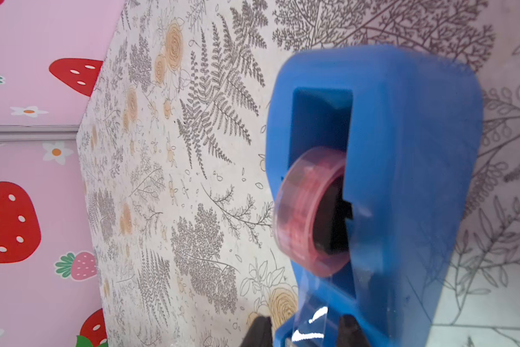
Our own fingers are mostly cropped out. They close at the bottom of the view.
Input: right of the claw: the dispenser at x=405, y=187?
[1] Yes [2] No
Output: 1
